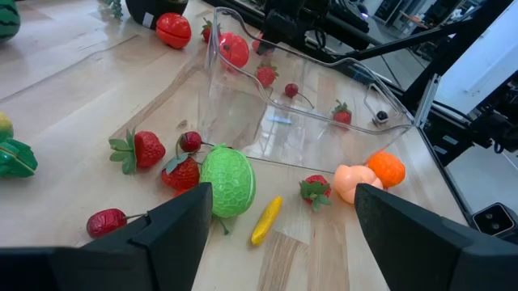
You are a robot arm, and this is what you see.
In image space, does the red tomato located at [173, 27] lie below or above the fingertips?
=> The red tomato located at [173, 27] appears above the fingertips in the shot.
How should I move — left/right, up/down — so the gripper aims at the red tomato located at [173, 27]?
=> Move 13.0 cm to the left and 8.8 cm up.
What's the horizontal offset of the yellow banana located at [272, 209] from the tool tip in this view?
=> Just about 0.1 cm to the left.
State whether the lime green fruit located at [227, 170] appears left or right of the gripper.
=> That's left.
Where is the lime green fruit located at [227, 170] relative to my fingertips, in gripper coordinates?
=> In the end effector's own frame, reaching the lime green fruit located at [227, 170] takes a move of 3.7 cm to the left, 3.3 cm down and 9.3 cm forward.
